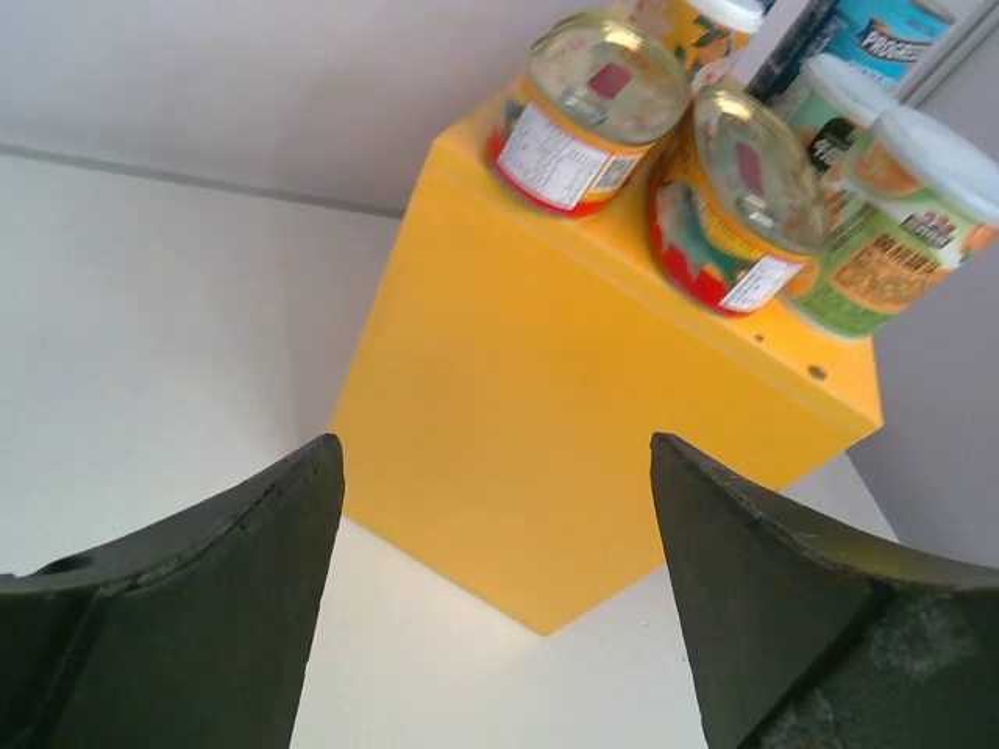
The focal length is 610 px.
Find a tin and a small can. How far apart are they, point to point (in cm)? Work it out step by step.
Tin: at (913, 191), depth: about 25.0 cm
Small can: at (601, 92), depth: about 26.5 cm
Gap across the image: about 13.6 cm
Depth gap = 26.5 - 25.0 = 1.5 cm
Straight-line distance = sqrt(gap across the image^2 + depth gap^2) = sqrt(13.6^2 + 1.5^2) = 13.7 cm
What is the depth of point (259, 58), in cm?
60.4
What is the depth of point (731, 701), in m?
0.098
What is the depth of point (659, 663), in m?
0.548
